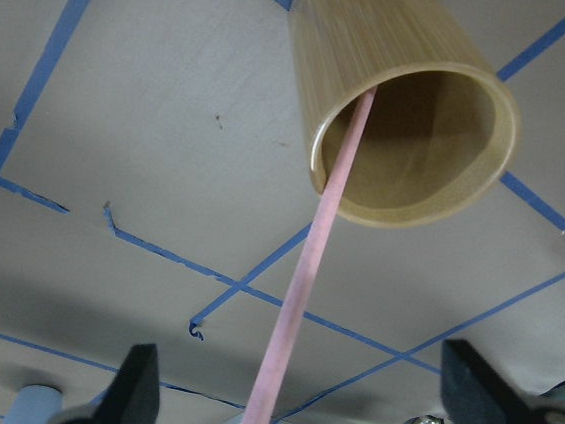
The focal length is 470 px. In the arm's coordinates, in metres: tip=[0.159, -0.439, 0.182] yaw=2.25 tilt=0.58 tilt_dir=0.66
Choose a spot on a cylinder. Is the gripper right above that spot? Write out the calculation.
Cylinder: at (368, 27)
Going straight down, the gripper lands at: (296, 351)
Error right in the picture ≈ 0.031 m
Error up in the picture ≈ 0.075 m
Picture right, in the arm's axes = (cos(yaw), sin(yaw)) = (cos(2.25), sin(2.25)) = (-0.628, 0.778)
Picture up, in the arm's axes = (-sin(yaw), cos(yaw)) = (-0.778, -0.628)
Move = error right × picture right + error up × picture up = 0.031 × (-0.628, 0.778) + 0.075 × (-0.778, -0.628) = (-0.078, -0.023) m
Target = tip + move = (0.159, -0.439) + (-0.078, -0.023) = (0.081, -0.462) m
Length of the move = √((-0.078)² + (-0.023)²) = 0.081 m
Lined up (within 0.02 m)? 0.081 ≥ 0.02, so no
